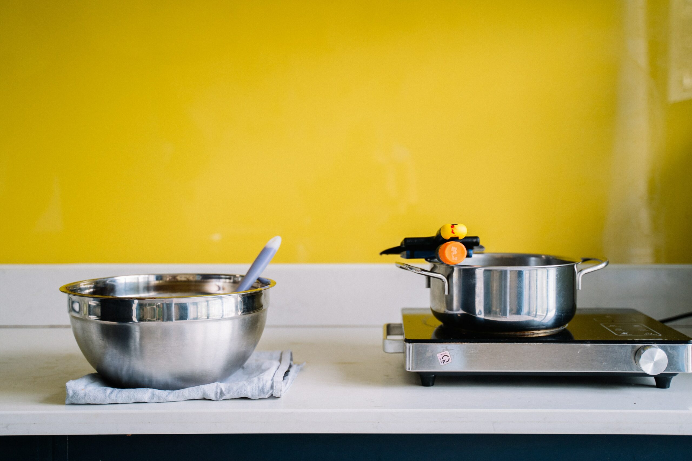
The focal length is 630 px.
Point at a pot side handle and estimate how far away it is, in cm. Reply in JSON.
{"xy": [425, 273], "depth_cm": 85.2}
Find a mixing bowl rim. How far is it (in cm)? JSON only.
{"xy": [209, 295], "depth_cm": 76.7}
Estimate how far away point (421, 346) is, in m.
0.810
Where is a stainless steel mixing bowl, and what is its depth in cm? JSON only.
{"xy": [166, 327], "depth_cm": 76.0}
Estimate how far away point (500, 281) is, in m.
0.818
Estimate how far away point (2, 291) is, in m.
1.175
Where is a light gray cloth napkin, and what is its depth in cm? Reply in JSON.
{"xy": [235, 386], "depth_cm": 78.8}
